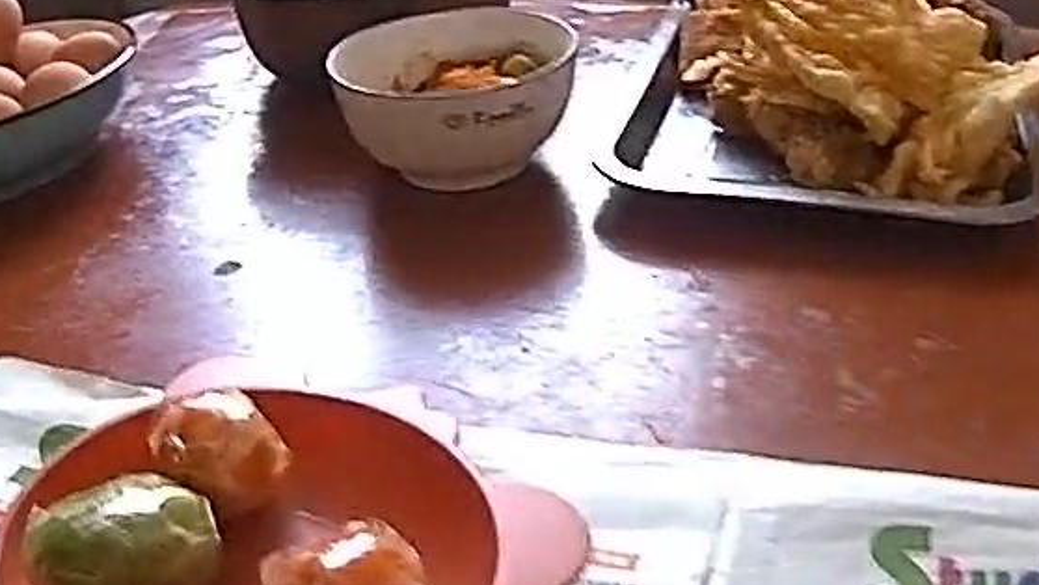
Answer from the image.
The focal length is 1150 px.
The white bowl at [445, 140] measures 10.0 centimeters across.
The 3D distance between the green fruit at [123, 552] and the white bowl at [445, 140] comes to 25.5 centimeters.
